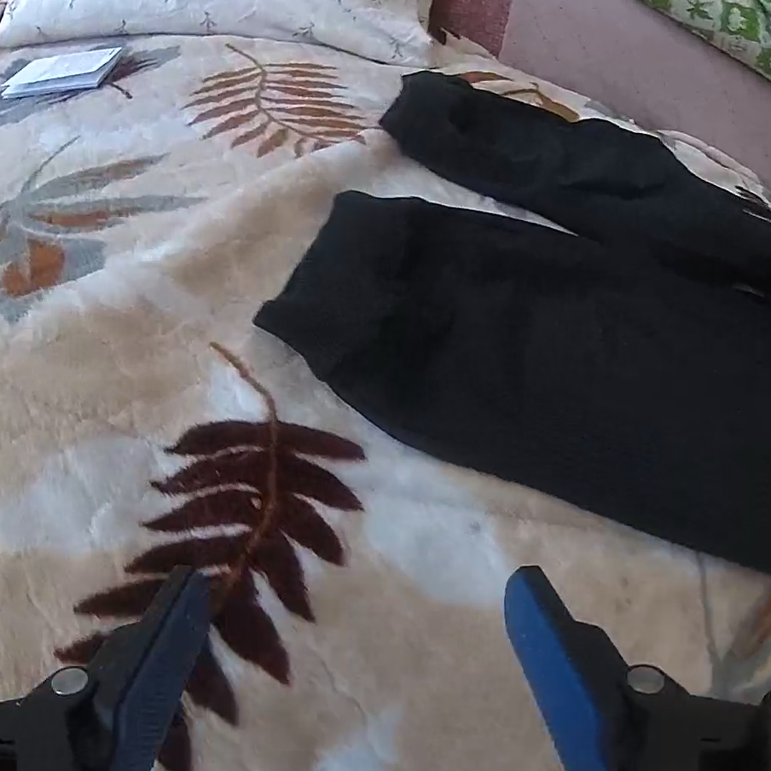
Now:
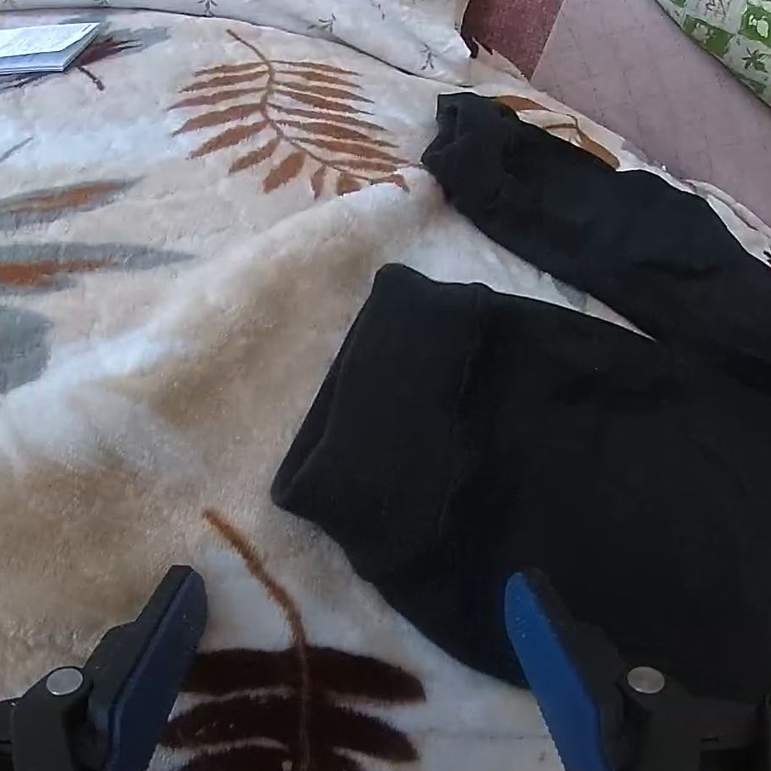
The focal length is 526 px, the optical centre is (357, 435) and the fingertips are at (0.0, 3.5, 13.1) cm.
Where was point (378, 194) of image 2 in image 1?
[341, 148]
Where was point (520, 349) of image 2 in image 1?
[450, 238]
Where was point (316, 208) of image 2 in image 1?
[293, 161]
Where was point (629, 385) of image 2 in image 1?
[557, 267]
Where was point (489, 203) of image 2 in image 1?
[437, 149]
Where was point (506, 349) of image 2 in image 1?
[437, 238]
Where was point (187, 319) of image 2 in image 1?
[198, 228]
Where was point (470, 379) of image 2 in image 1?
[405, 257]
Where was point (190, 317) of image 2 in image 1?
[200, 227]
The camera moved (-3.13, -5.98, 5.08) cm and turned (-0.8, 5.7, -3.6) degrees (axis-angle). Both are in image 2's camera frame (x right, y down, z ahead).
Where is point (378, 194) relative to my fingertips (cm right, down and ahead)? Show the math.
In image 1: (341, 148)
Lens distortion: significant, but it mostly cancels in the depth
With the camera's turn undone = (341, 148) rotated by (0.8, -5.7, 3.6) degrees = (307, 134)
Shift in x = 307 - 378 = -71 px
Pixels from centre = 307 - 357 = -50 px
Depth = (focal length × move right - pixels from centre × move ahead) / shift = (526 × (-3.13) - (-50) × 5.08) / (-71) = (-1646.38 - (-254)) / (-71) = -1392.38 / (-71) = 19.6 cm
Right of the camera ≈ 0.8 cm
Down from the camera ≈ -9.8 cm
Offset = (right, down, depth) - fingertips = (0.8, -9.8, 19.6) - (0.0, 3.5, 13.1) = (0.8, -13.3, 6.5) cm
Is that point where the fingertips would close? no
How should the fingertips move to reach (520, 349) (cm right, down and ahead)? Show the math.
In image 1: (450, 238)
Lens distortion: too large to triangulate
Depth ≈ 17.4 cm
Right of the camera ≈ 5.6 cm
Down from the camera ≈ -3.0 cm
Offset = (right, down, depth) - fingertips = (5.6, -3.0, 17.4) - (0.0, 3.5, 13.1) = (5.6, -6.5, 4.3) cm
Is that point where the fingertips would close? no
